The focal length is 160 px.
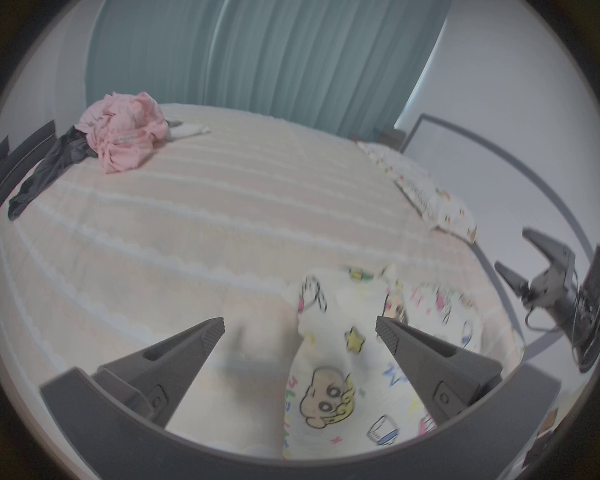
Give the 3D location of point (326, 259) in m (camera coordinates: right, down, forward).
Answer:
(0.037, 0.026, 0.215)

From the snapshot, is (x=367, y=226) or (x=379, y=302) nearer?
(x=379, y=302)

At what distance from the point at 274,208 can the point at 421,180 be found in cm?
58.7

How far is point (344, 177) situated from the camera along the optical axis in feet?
1.462

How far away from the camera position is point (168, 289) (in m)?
0.127

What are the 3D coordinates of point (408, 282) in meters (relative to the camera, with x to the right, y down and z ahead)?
(0.182, 0.070, 0.235)

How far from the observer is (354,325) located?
5.15 inches

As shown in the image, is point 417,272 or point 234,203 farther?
point 417,272

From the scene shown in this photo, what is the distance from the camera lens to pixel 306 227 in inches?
9.64

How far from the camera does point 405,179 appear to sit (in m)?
0.560

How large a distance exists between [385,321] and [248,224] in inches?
7.51

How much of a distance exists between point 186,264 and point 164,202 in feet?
0.393

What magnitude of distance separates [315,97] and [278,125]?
2.210 feet

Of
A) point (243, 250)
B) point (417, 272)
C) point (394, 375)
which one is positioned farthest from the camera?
point (417, 272)

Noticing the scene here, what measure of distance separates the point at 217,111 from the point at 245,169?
2.567 feet

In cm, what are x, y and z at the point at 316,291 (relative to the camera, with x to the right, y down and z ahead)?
(1.4, 4.2, 12.8)

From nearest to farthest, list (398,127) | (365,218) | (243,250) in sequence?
1. (243,250)
2. (365,218)
3. (398,127)

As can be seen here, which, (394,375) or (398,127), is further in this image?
(398,127)

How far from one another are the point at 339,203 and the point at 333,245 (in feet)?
0.415

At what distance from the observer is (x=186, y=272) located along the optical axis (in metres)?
0.145

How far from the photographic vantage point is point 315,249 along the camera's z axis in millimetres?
221

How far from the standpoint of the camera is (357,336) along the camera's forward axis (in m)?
0.127

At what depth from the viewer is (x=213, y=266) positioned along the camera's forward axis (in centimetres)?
16.0
